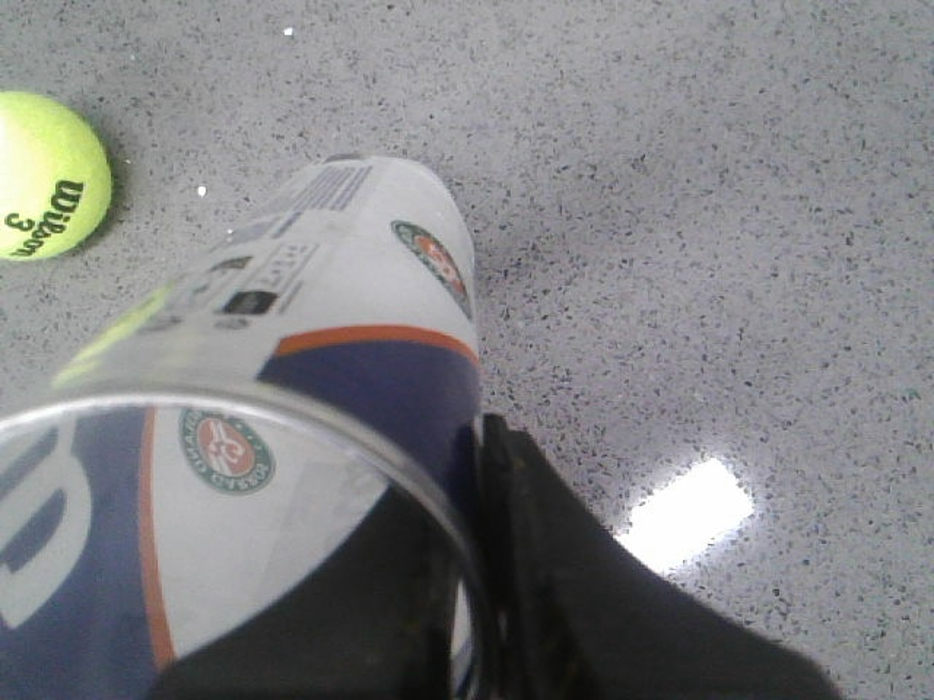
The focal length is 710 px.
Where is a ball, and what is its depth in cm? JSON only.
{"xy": [53, 159], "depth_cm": 27.6}
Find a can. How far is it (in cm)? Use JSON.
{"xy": [294, 382], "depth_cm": 9.5}
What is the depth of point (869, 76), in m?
0.307
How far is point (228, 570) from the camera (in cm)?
14.2
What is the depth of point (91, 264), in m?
0.321
